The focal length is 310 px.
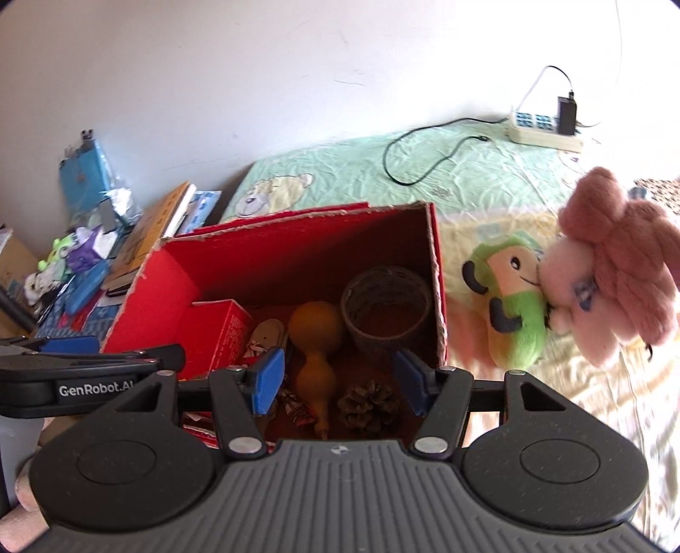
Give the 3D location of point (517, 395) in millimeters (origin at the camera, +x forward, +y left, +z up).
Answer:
(71, -47, -32)

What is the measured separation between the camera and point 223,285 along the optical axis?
0.37 metres

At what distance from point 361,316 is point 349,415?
11.4cm

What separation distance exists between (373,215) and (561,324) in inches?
7.61

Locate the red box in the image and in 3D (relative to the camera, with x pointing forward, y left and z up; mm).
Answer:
(170, 272), at (337, 200, 3)

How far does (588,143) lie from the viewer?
1.429 feet

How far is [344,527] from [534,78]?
0.75m

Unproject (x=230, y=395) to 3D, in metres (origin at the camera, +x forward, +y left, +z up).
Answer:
(0.076, 0.029, -0.032)

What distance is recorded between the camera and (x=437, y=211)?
1.417 ft

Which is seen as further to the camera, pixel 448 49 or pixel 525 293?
pixel 448 49

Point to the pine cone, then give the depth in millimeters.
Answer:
(369, 407), 235 millimeters

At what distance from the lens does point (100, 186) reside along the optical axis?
66.7 centimetres

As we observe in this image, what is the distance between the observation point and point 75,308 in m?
0.54

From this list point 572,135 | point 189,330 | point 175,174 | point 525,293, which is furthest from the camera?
point 175,174

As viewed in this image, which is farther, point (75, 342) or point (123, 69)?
point (123, 69)

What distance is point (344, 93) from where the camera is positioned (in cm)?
57.4

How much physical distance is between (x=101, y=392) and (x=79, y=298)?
654mm

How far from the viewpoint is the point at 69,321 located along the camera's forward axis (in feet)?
1.76

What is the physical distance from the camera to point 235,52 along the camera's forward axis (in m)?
0.50
